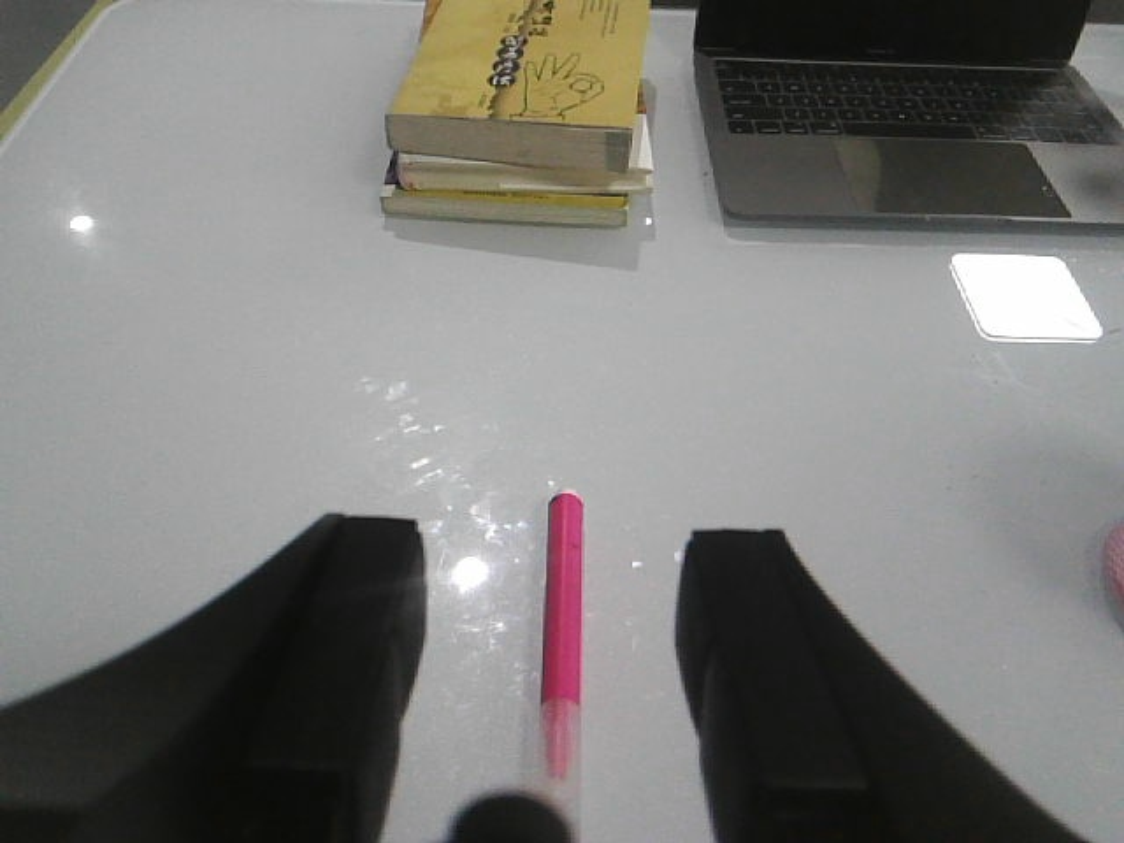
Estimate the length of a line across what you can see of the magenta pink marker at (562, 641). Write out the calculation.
Real size ≈ 12.2 cm
Endpoints: (558, 797), (566, 492)
Size in pixels = √((566 − 558)² + (797 − 492)²) = 305 px
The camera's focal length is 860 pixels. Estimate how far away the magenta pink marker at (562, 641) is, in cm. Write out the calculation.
Depth = focal length × real size ÷ size in pixels = 860 × 12.2 ÷ 305 = 34.4 cm
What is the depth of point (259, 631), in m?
0.084
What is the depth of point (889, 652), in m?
0.356
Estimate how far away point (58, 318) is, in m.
0.469
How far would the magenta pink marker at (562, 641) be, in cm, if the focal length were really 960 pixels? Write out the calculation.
Depth = focal length × real size ÷ size in pixels = 960 × 12.2 ÷ 305 = 38.4 cm
